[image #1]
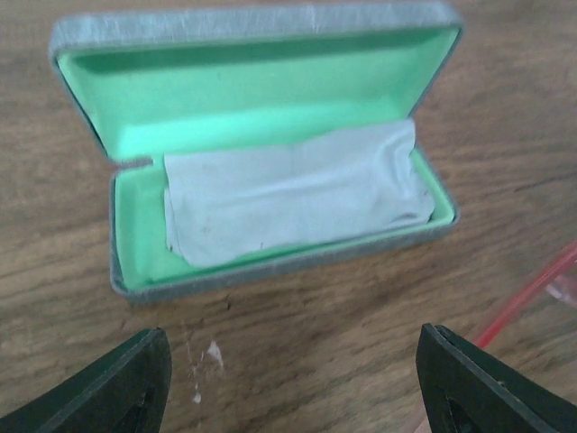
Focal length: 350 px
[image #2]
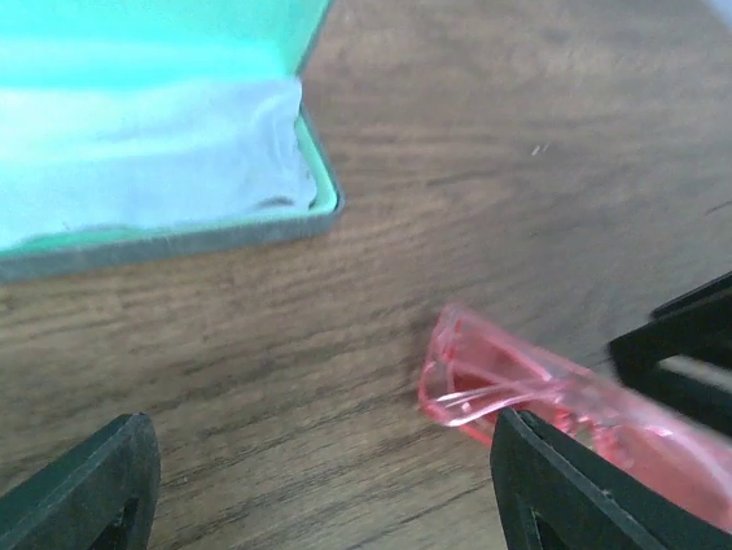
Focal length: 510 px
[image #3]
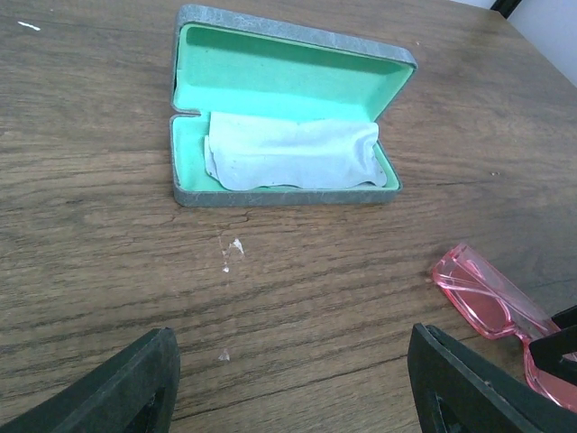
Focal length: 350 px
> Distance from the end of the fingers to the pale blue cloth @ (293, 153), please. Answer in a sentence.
That's about 185 millimeters.
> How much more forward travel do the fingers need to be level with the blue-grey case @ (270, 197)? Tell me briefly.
137 millimeters forward.
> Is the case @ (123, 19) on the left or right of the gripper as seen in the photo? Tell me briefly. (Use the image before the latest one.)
Left, I think.
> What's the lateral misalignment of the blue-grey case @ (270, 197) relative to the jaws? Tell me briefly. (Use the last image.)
About 14 millimeters left, I think.
